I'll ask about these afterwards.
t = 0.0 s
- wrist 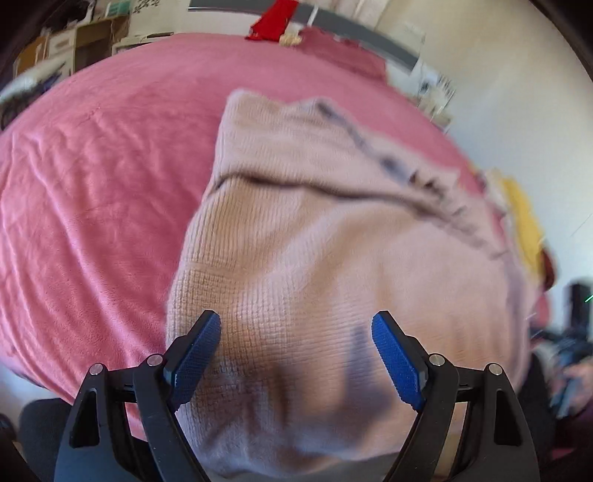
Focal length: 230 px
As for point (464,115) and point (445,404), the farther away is point (464,115).
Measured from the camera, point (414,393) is 2.4 inches away.
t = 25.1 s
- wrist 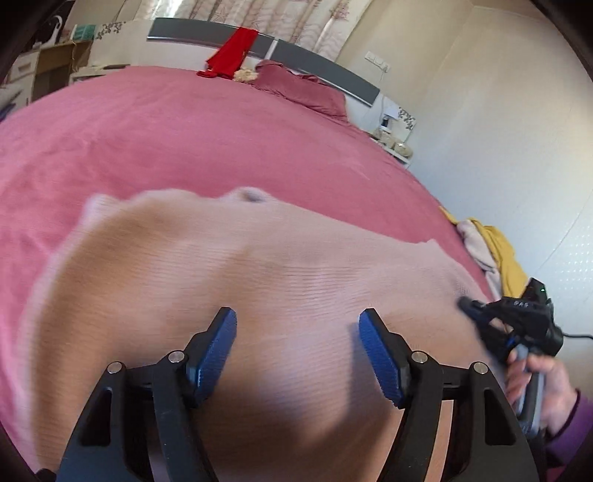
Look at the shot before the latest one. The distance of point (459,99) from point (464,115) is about 5.9 inches.
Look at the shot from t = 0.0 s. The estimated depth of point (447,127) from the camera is 50.9 inches.
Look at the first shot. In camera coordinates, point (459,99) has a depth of 43.9 inches.
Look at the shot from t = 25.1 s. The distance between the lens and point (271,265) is 5.7 inches.
